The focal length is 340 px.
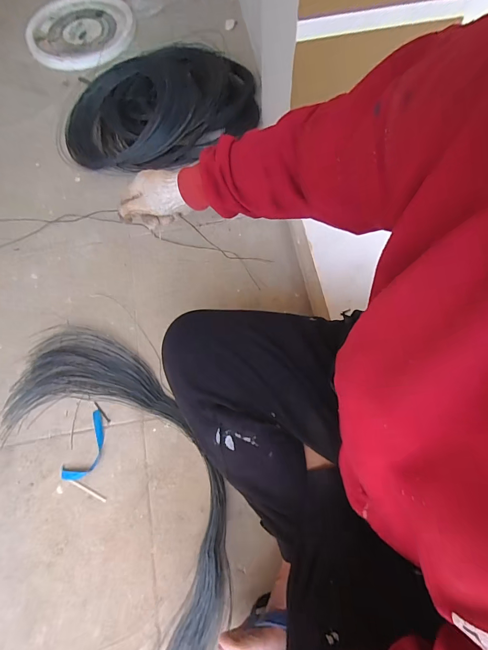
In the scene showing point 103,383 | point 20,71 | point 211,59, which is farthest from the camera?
point 20,71

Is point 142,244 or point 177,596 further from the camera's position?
point 142,244

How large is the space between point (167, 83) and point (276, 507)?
33.84 inches

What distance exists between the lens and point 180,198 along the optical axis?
1.547 feet

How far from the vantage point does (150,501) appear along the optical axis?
57.0 centimetres

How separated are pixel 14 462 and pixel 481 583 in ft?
2.19

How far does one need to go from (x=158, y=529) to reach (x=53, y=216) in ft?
2.17

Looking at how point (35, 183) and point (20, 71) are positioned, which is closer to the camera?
point (35, 183)

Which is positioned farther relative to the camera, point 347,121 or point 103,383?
point 103,383

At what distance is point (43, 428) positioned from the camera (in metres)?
0.61

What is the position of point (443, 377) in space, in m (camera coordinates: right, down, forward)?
(0.121, 0.032, 0.208)

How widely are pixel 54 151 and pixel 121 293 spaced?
1.361ft

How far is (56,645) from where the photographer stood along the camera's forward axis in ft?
1.66

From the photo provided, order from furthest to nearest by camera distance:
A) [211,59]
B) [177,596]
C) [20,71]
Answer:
[20,71] → [211,59] → [177,596]

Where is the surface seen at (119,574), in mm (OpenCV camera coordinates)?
(-194, 390, 536)

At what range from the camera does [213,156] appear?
42.4 cm

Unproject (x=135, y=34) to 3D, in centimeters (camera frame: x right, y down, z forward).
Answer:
(-27.0, -72.5, 85.8)

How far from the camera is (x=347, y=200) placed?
339 mm

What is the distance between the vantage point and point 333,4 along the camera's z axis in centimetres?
43.0

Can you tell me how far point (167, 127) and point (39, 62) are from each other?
466 millimetres

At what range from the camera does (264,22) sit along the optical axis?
464 millimetres

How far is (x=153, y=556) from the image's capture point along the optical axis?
545 mm

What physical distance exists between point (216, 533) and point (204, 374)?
0.917ft
